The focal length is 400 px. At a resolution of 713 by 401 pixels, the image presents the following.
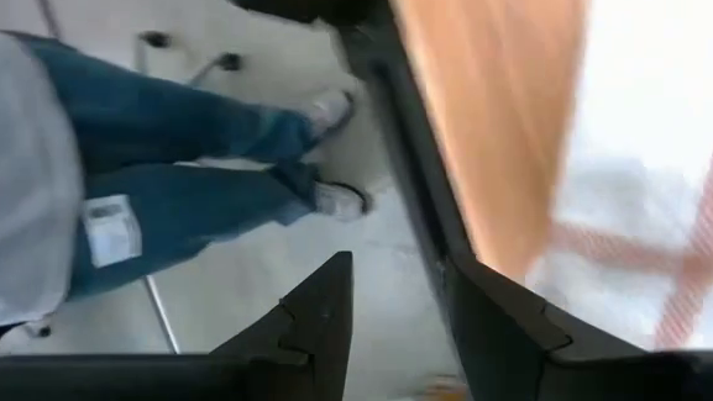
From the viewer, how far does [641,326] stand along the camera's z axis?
4.47 inches

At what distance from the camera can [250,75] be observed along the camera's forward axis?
112.4cm

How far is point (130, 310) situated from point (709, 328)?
1963mm

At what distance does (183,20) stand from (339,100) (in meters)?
0.618

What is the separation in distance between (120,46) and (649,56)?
65.69 inches

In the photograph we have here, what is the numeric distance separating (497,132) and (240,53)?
114.0 cm

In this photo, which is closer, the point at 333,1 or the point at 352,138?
the point at 333,1

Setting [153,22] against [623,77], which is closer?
[623,77]

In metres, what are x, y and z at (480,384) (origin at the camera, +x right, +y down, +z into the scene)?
(0.026, 0.038, 0.082)

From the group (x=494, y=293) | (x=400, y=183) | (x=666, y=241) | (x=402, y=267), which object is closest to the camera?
(x=494, y=293)

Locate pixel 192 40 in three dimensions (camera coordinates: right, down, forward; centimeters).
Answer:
(-49.7, -48.6, 121.6)

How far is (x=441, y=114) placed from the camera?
13.3 centimetres

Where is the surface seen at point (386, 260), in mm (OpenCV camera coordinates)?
(77, 157, 1033)

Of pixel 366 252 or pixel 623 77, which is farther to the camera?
pixel 366 252

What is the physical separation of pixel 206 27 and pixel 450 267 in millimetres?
1286

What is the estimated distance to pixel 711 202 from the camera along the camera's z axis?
100 millimetres

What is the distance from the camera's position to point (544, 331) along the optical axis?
2.47 inches

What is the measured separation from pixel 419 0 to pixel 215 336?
154.6 centimetres

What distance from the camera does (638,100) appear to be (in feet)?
0.343

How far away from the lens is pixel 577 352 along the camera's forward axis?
0.056 m

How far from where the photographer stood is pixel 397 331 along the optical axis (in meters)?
1.054

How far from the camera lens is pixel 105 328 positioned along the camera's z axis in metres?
1.847

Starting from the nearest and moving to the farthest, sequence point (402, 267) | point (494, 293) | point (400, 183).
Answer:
point (494, 293)
point (400, 183)
point (402, 267)
